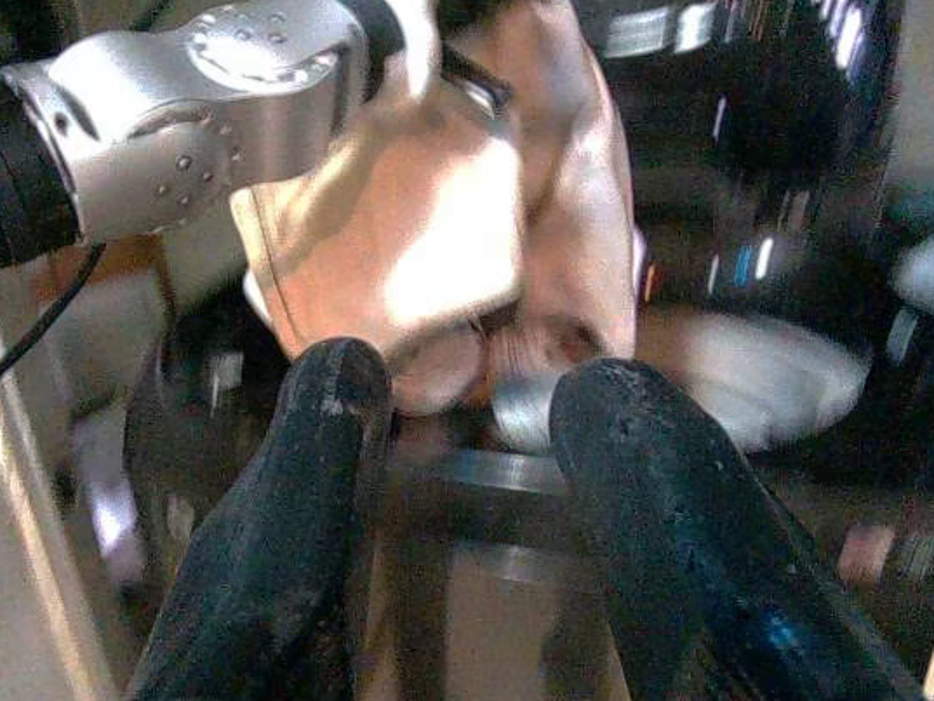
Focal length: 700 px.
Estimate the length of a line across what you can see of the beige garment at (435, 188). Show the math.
Real size ≈ 20.2 cm
Edge pixels: (246, 248), (622, 131)
Apparent size = √((622 - 246)² + (248 - 131)²) = 394 px
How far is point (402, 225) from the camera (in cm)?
33.2
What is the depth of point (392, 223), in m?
0.334
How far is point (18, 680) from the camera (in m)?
0.446
